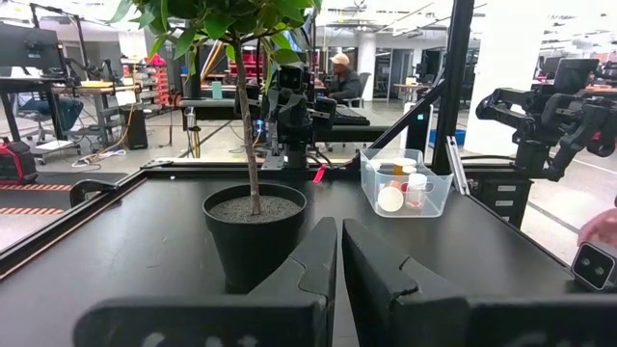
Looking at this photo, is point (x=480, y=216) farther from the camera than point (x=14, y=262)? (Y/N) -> Y
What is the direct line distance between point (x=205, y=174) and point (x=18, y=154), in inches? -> My estimate is 117 inches.
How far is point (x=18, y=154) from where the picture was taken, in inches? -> It's roughly 105 inches from the lens.
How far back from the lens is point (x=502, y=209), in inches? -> Somewhere near 33 inches.
